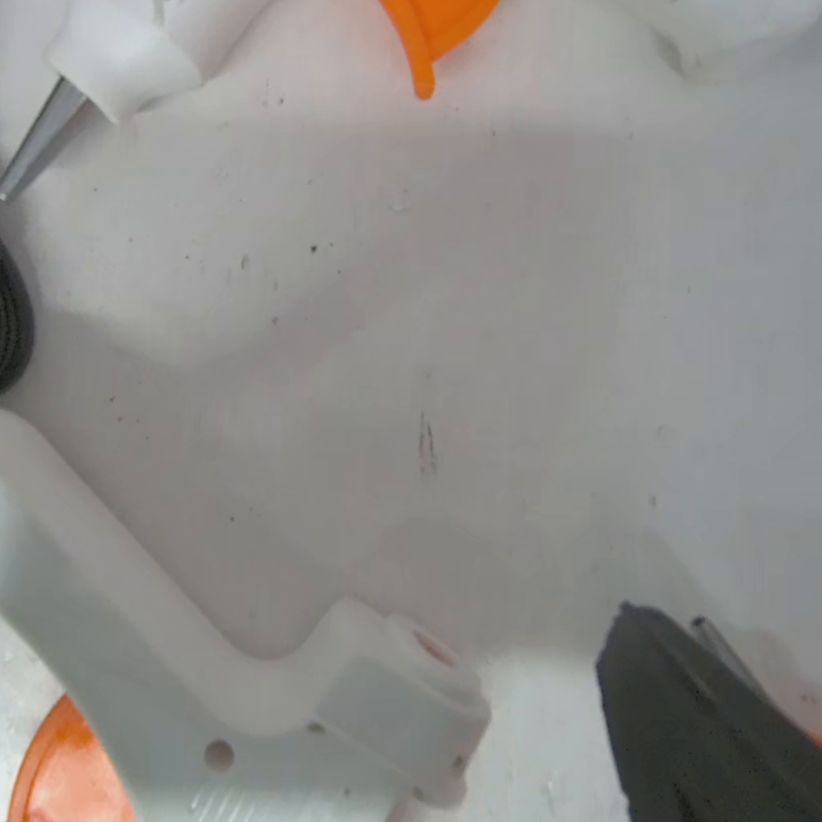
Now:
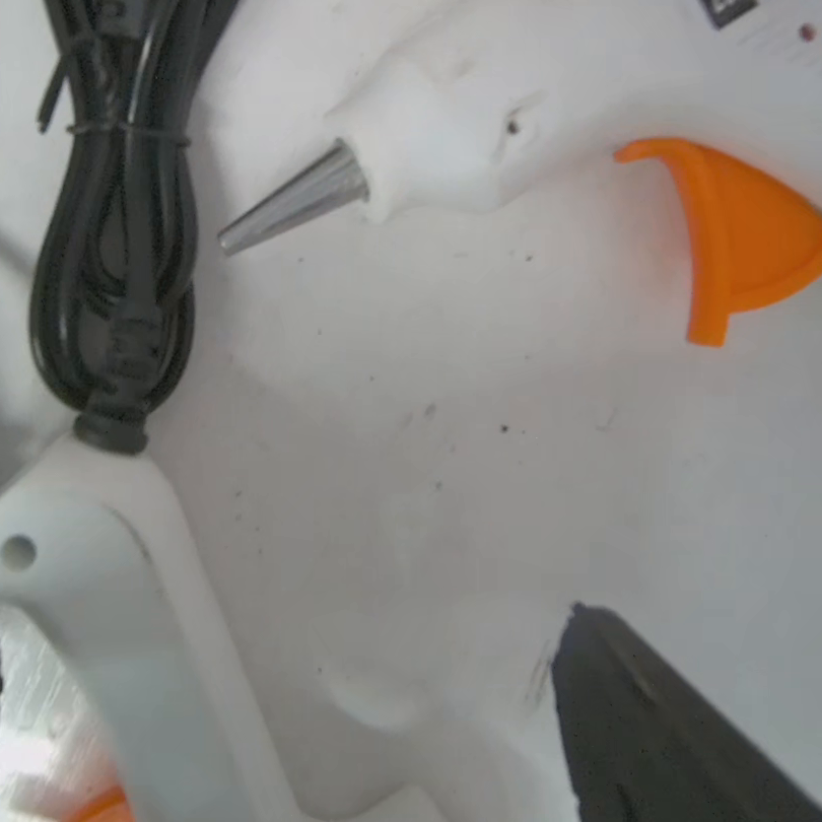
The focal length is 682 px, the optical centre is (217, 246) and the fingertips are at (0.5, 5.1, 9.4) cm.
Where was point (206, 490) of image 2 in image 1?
[84, 408]
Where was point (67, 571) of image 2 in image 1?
out of view
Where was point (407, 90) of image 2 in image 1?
[85, 8]
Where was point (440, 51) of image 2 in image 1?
out of view
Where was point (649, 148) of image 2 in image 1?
out of view
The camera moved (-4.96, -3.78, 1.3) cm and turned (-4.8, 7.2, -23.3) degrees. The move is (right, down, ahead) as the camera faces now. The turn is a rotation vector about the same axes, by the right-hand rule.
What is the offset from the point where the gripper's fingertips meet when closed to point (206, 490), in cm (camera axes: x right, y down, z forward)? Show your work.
In image 1: (84, 408)
Lens distortion: small
Without the rotation = (84, 408) rotated by (4.8, -7.2, 23.3) degrees = (-47, 271)
Disparity in x = -47 - 206 = -253 px
Pixels from centre = -47 - 217 = -264 px
Depth = (focal length * move right - pixels from centre * move ahead) / disparity = (682 * (-4.96) - (-264) * 1.3) / (-253) = (-3382.72 - (-343.2)) / (-253) = -3039.52 / (-253) = 12.0 cm
Right of the camera ≈ -0.2 cm
Down from the camera ≈ 4.0 cm
Offset = (right, down, depth) - fingertips = (-0.2, 4.0, 12.0) - (0.5, 5.1, 9.4) = (-0.7, -1.1, 2.6) cm
Would closing now pinch that exact spot? no
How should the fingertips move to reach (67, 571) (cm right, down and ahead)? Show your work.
In image 1: out of view, so can't triangulate
Depth ≈ 10.4 cm
Right of the camera ≈ -2.3 cm
Down from the camera ≈ 4.6 cm
Offset = (right, down, depth) - fingertips = (-2.3, 4.6, 10.4) - (0.5, 5.1, 9.4) = (-2.8, -0.5, 1.0) cm
Would closing now pinch that exact spot? maybe
